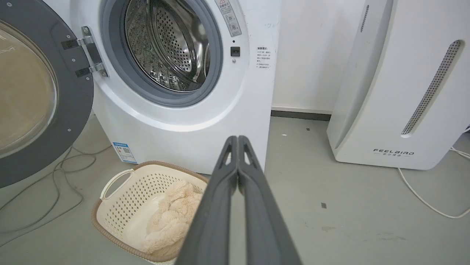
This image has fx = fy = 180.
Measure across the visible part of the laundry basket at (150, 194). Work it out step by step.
Physical size ≈ 25.9 cm
Opposite edges: (126, 250), (164, 163)
Size in pixels = √((164 − 126)² + (250 − 163)²) = 95 px
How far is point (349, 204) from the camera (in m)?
0.615
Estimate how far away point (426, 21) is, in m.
0.415
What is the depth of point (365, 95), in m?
0.600
